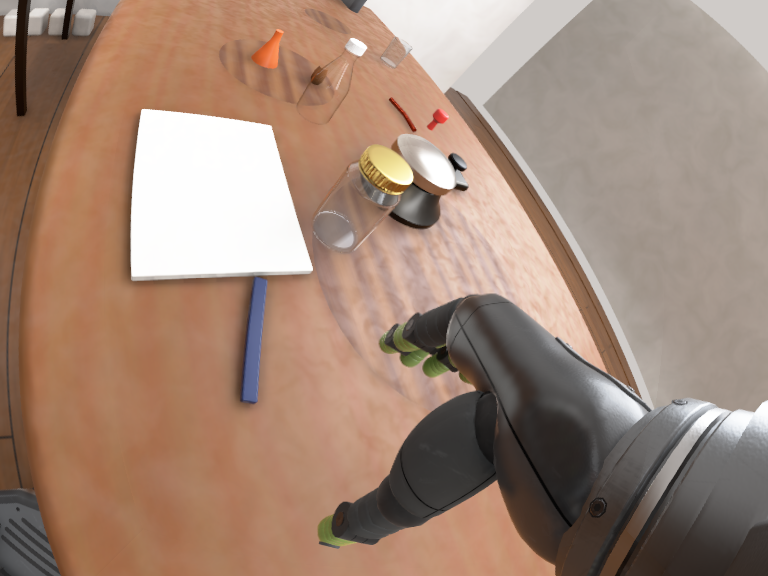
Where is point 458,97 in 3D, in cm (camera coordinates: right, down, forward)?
(97.1, -248.4, 413.4)

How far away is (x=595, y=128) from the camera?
11.636 feet

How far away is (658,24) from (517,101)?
2363 mm

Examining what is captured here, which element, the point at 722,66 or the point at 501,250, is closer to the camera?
the point at 501,250

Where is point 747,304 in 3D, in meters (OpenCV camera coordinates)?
(3.799, 0.172, 2.341)

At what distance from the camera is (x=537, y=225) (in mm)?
3226

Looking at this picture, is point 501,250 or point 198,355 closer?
point 198,355

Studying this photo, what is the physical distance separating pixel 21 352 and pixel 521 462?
0.355 metres

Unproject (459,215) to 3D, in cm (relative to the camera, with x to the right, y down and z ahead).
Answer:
(15.2, -14.6, 69.7)

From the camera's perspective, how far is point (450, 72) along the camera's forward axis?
2.973 metres

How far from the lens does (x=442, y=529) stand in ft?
1.080

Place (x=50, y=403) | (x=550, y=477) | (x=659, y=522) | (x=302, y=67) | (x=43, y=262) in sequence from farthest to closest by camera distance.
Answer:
(x=302, y=67)
(x=43, y=262)
(x=50, y=403)
(x=550, y=477)
(x=659, y=522)

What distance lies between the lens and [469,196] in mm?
780

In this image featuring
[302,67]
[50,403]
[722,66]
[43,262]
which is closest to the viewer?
[50,403]

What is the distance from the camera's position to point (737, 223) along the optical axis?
238.5 centimetres

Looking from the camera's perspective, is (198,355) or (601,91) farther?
(601,91)

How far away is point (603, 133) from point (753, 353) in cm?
309.5

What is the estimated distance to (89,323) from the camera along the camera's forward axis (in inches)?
9.19

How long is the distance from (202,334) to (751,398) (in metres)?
4.700

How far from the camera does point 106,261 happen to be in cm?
26.6

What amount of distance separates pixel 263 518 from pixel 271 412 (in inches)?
3.85

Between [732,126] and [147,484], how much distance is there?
4.828m

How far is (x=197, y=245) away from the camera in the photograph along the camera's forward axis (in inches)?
12.82
